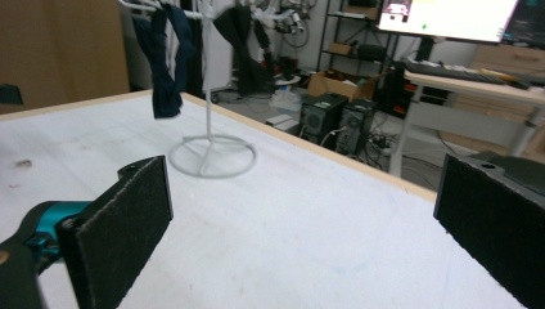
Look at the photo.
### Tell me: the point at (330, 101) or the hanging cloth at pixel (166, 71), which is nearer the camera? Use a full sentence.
Between the point at (330, 101) and the hanging cloth at pixel (166, 71), the one closer to the camera is the hanging cloth at pixel (166, 71).

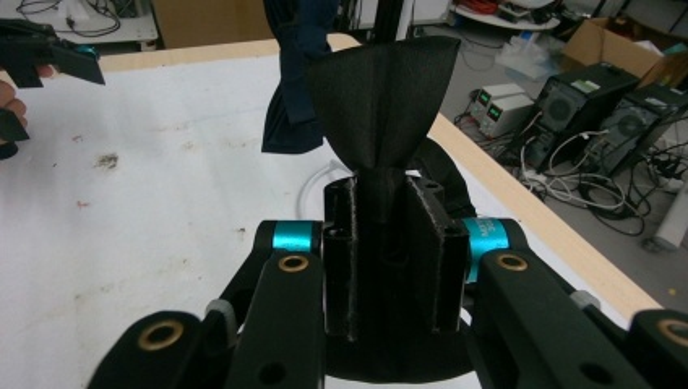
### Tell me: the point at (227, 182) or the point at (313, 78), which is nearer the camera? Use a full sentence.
Between the point at (227, 182) and the point at (313, 78), the one closer to the camera is the point at (313, 78).

